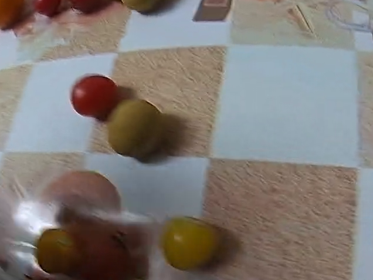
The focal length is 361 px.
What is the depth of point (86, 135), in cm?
17.8
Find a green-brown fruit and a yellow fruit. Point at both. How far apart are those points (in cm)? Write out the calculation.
Green-brown fruit: pixel (133, 126), depth ~ 15.2 cm
Yellow fruit: pixel (190, 243), depth ~ 13.7 cm
Difference in the image plane ~ 5.6 cm
Depth difference = 15.2 - 13.7 = 1.5 cm
Straight-line distance = sqrt(difference in the image plane**2 + depth difference**2) = sqrt(5.6**2 + 1.5**2) = 5.8 cm
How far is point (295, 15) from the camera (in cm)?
17.8
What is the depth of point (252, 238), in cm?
15.1
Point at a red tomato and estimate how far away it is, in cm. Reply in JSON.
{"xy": [95, 96], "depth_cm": 16.5}
